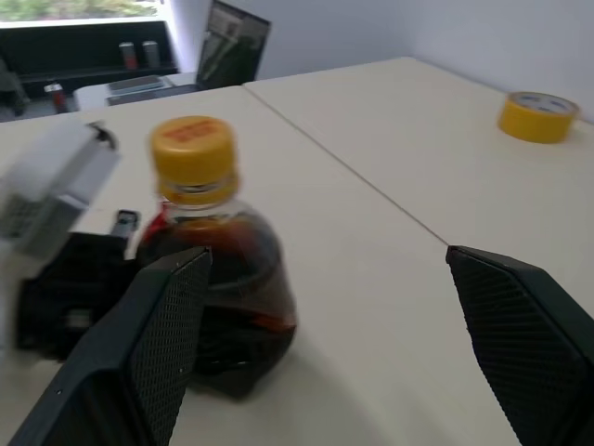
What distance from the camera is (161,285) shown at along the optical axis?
2.81 inches

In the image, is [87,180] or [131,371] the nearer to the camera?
[131,371]

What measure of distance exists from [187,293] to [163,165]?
0.183ft

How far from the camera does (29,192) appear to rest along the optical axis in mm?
115

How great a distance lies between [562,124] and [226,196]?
52.8 centimetres

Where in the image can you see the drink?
(236, 255)

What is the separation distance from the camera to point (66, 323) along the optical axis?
152 millimetres

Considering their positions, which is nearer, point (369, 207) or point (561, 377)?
point (561, 377)

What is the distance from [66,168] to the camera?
11.9 centimetres

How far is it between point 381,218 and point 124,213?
0.244m

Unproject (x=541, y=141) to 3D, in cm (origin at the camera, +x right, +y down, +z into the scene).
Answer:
(34.0, -11.6, 49.6)

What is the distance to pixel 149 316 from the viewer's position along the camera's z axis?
0.064 meters

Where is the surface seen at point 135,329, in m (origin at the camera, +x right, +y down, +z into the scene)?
(-0.027, 0.017, 0.061)

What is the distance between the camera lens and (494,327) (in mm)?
80

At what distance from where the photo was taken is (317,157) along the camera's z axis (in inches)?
18.05

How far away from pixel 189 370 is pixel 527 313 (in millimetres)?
72

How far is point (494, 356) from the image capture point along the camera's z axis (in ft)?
0.264

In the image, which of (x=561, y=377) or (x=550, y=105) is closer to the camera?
(x=561, y=377)
